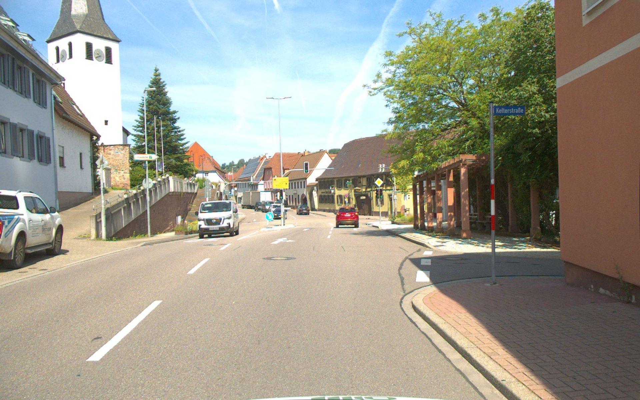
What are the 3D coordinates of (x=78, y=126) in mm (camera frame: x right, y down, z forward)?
(-15924, -4329, 34769)

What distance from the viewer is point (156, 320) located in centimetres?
676

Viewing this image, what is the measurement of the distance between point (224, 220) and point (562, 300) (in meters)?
23.1

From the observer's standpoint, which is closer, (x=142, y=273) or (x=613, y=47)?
(x=613, y=47)

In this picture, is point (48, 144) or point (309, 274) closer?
point (309, 274)

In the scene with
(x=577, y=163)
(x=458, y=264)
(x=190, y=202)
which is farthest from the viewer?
(x=190, y=202)

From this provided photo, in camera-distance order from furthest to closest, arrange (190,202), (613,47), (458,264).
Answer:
(190,202), (458,264), (613,47)

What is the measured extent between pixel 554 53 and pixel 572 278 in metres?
3.57

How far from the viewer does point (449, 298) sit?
25.2 ft

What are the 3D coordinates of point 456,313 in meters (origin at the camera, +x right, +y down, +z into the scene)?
(1.63, 1.39, 6.69)

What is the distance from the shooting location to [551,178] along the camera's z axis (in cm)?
929

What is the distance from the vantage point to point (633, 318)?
5.90 m

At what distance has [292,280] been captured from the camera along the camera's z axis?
9.95 metres

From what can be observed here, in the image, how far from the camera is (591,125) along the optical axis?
767 cm

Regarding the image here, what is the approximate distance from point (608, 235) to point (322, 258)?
24.4 ft

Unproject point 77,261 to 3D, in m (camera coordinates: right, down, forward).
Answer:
(-6.53, 1.64, 14.19)

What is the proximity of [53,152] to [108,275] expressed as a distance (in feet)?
67.2

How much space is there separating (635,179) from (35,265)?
13.2 m

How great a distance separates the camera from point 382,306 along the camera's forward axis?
7.61m

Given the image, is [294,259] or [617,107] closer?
[617,107]

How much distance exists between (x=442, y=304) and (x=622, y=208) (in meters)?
2.57

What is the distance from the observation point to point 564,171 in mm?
8734

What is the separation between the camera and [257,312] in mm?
7125
